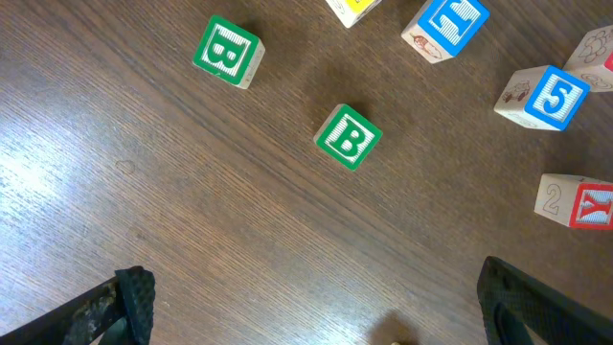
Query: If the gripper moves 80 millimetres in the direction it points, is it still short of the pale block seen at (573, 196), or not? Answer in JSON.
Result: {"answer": true}
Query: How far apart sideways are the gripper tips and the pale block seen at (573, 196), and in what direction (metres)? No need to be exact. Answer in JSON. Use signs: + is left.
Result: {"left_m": -0.17}
